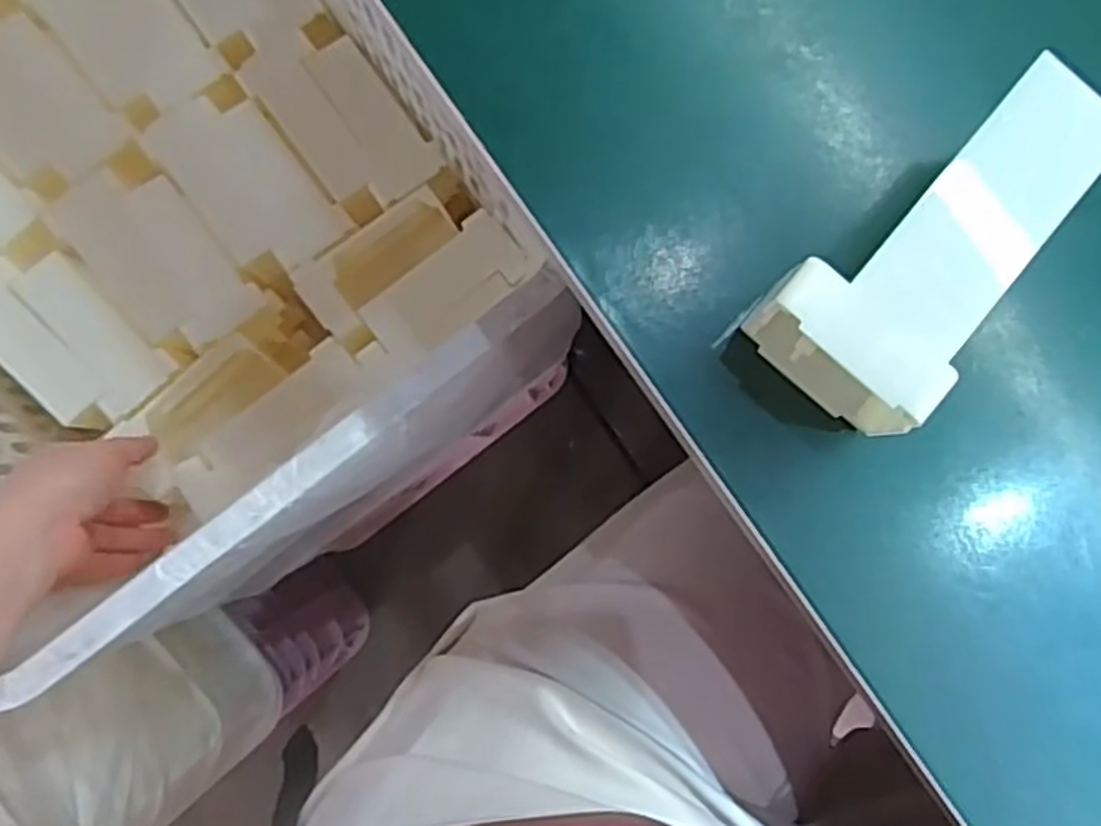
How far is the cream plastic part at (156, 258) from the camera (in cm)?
55.0
